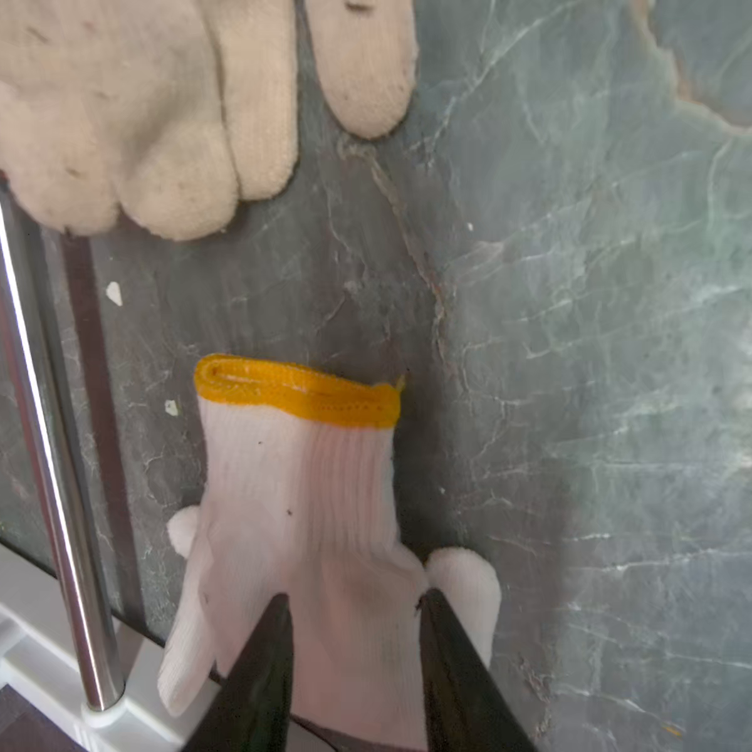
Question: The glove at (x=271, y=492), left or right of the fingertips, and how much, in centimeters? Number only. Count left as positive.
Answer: 2.7

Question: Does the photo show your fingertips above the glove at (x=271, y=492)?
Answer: no

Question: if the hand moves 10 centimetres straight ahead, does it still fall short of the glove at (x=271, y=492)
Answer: no

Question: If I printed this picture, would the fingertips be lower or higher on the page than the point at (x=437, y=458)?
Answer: lower

